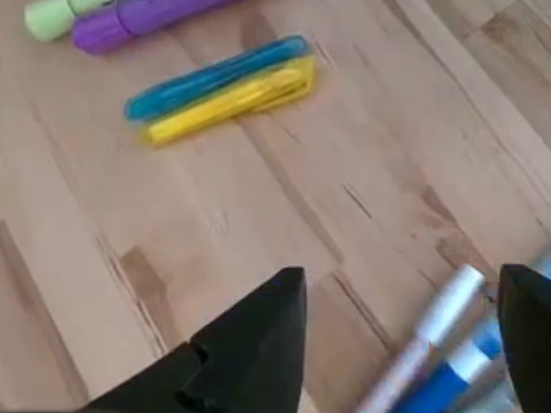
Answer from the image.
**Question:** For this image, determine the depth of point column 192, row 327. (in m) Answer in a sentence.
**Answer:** Seen from the camera, point column 192, row 327 lies at a depth of 0.254 m.

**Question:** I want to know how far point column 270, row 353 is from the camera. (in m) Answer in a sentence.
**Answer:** From the look of it, point column 270, row 353 is 0.079 m from the camera.

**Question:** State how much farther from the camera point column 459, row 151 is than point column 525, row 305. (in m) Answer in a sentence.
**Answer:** With point column 525, row 305 set to zero depth, point column 459, row 151 sits at 0.128 m.

